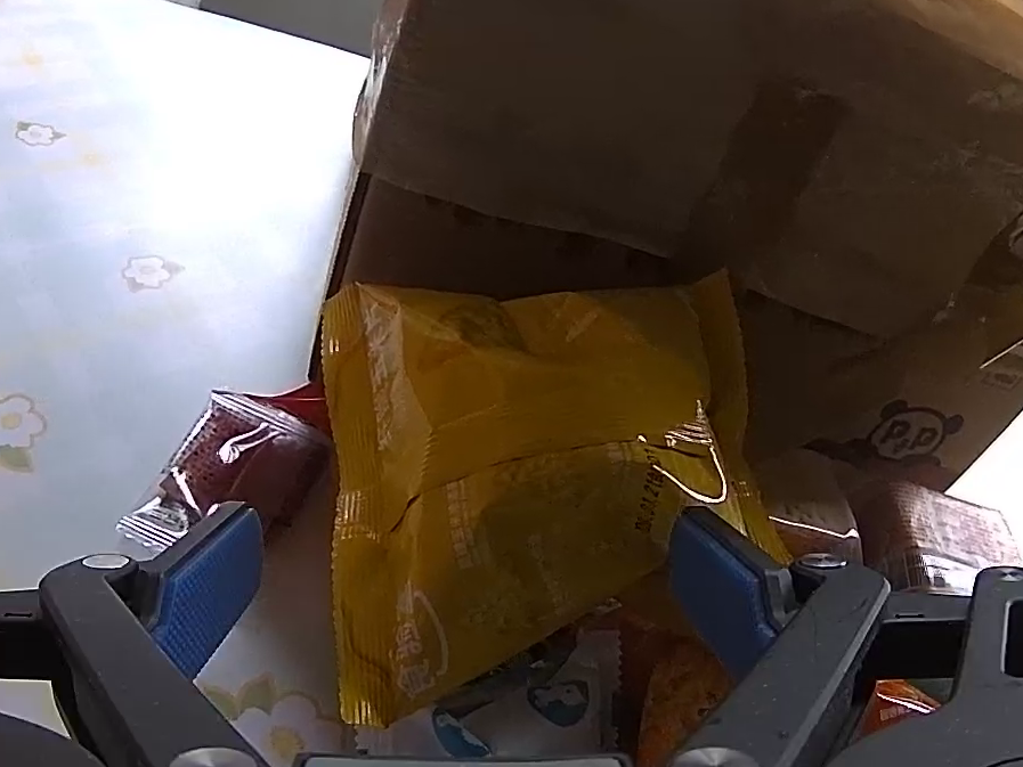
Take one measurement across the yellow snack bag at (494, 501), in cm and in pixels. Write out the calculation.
Actual size ≈ 10.8 cm
Opposite edges: (337, 507), (756, 493)
Size in pixels = √((756 - 337)² + (507 - 493)²) = 419 px
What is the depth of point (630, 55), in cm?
21.4
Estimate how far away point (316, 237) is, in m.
0.372
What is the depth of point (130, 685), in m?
0.071
